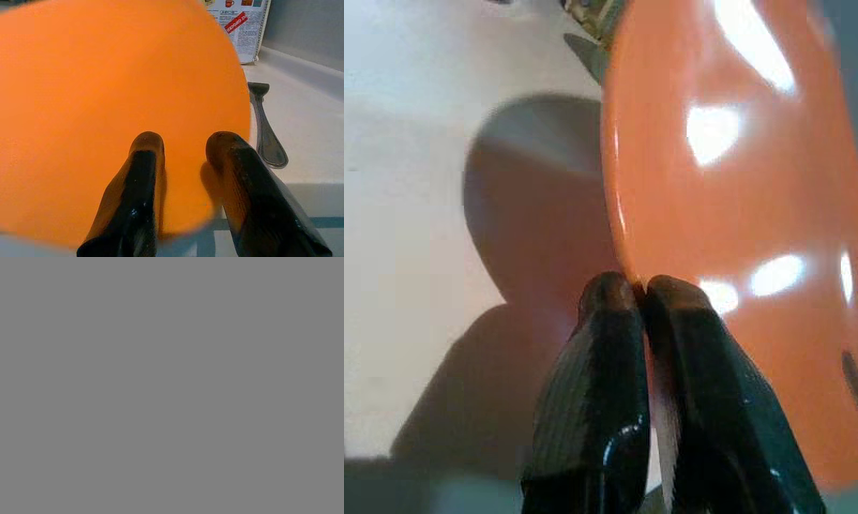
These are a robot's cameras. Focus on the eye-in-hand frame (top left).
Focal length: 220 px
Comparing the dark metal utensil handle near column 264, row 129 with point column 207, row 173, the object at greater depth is the dark metal utensil handle near column 264, row 129.
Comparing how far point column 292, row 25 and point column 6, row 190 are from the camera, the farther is point column 292, row 25.
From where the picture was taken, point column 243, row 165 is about 0.069 metres away.
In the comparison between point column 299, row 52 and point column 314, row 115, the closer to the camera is point column 314, row 115.
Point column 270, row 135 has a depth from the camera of 0.188 metres.
